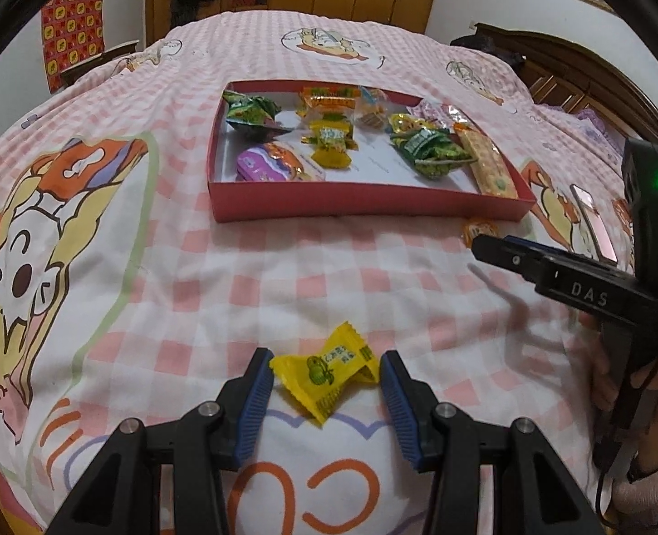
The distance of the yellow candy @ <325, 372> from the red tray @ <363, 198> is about 10.8 centimeters.
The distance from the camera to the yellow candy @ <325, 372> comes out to 10.4 centimeters.
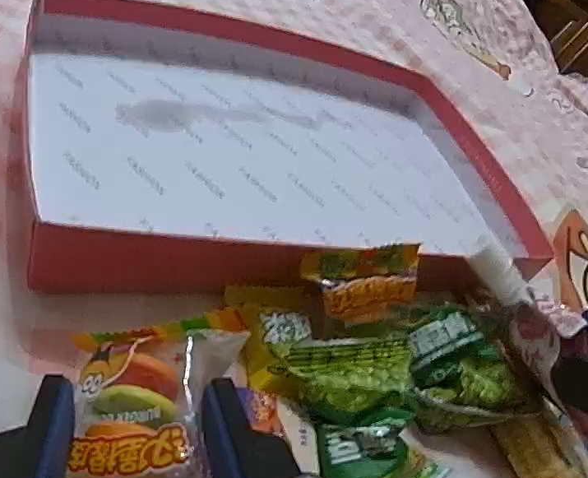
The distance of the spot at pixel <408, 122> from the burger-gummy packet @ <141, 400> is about 31.4 centimeters.
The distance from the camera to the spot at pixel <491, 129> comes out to 45.8 centimeters.
